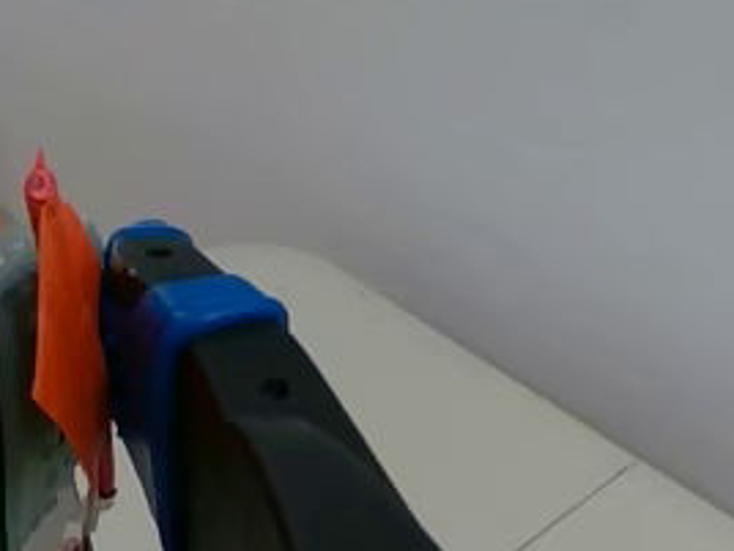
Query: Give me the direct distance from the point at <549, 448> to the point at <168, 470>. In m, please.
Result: 0.485 m
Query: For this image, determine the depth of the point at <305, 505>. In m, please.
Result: 0.075 m
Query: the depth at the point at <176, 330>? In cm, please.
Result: 10.0 cm
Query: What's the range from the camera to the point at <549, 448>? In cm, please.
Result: 57.2 cm
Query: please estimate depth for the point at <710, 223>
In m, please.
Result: 0.589 m
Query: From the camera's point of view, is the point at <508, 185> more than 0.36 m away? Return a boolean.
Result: true
